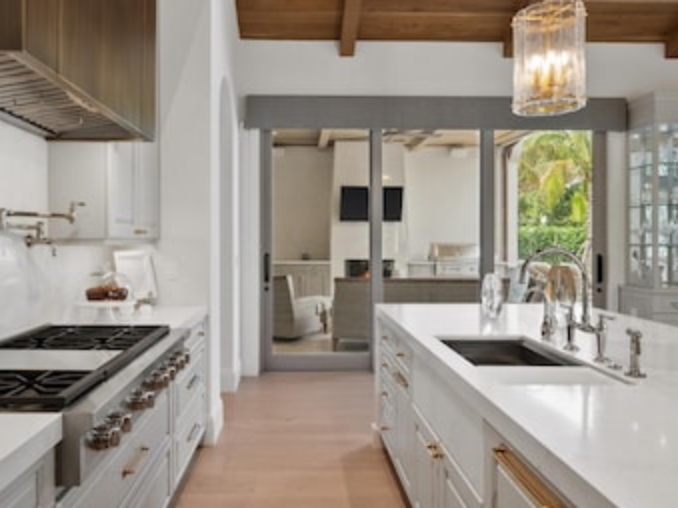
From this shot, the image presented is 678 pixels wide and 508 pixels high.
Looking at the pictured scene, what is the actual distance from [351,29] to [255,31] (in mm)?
874

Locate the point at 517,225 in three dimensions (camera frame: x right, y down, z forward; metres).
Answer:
(1.70, -0.28, 6.37)

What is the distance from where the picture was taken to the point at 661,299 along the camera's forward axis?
18.4ft

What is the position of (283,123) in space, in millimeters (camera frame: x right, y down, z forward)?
(-511, -1174, 5783)

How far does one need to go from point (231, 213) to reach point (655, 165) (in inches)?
141

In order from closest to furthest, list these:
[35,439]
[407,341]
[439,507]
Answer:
[35,439]
[439,507]
[407,341]

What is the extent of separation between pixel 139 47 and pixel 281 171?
3525 mm

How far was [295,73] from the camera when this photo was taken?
19.2ft

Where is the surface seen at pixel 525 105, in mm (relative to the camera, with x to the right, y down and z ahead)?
(921, -744, 3294)

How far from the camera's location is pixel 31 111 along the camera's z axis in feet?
7.32

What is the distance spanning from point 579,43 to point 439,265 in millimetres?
3327

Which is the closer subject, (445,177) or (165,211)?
(165,211)

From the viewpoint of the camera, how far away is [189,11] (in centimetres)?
398

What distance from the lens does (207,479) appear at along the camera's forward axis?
3265mm

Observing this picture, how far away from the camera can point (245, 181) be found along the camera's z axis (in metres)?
5.84

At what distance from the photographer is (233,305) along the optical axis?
16.7 ft

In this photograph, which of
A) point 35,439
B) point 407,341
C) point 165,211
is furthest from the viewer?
point 165,211

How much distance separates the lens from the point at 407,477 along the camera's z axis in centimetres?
281

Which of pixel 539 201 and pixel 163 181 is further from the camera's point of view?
pixel 539 201

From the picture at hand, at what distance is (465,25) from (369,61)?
892mm

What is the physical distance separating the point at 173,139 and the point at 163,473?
212cm

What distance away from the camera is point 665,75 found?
20.1ft
